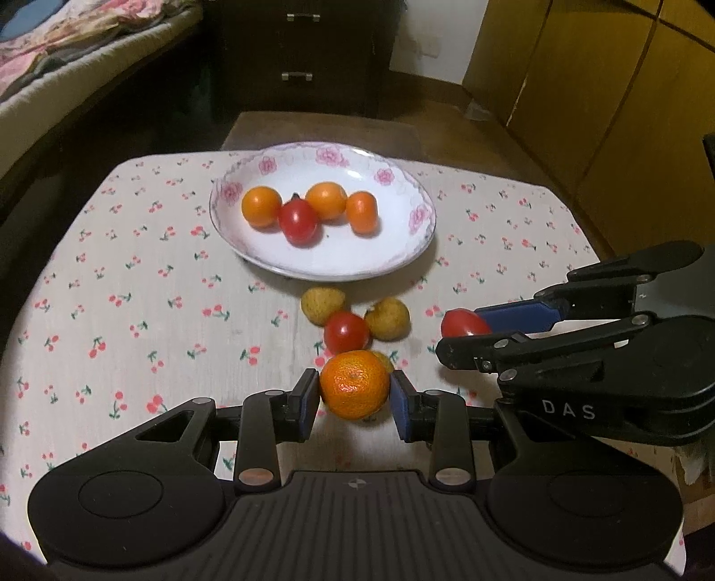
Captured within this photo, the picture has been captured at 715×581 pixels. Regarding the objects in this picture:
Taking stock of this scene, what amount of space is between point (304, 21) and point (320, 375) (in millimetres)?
985

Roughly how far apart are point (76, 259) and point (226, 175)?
15.8cm

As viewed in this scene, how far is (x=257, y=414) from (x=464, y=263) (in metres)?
0.240

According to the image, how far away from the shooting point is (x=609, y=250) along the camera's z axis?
64.3cm

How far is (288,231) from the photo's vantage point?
243 mm

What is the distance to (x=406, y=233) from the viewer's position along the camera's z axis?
274 mm

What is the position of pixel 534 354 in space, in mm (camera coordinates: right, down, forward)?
(70, 21, 117)

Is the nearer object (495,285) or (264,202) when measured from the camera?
(264,202)

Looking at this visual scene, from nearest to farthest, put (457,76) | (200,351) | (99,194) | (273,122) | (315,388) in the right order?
1. (315,388)
2. (200,351)
3. (99,194)
4. (273,122)
5. (457,76)

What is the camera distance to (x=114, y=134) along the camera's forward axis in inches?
13.96

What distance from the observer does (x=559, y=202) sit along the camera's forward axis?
0.385m

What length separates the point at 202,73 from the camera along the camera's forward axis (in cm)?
70.8

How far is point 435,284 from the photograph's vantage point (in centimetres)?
26.5

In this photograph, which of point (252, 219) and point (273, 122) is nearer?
point (252, 219)

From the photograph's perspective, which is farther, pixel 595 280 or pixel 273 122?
pixel 273 122

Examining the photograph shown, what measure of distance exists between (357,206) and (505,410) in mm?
203

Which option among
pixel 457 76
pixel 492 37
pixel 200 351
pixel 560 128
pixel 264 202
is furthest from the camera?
pixel 457 76

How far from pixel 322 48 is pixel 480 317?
95.9 cm

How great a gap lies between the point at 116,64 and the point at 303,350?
499 millimetres

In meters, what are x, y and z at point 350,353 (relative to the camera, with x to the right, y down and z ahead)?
(-0.003, 0.024, 0.152)

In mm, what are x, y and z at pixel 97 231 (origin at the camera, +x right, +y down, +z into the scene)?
(-242, -66, 238)

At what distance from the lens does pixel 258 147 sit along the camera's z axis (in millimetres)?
376

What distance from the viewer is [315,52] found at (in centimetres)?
77.4
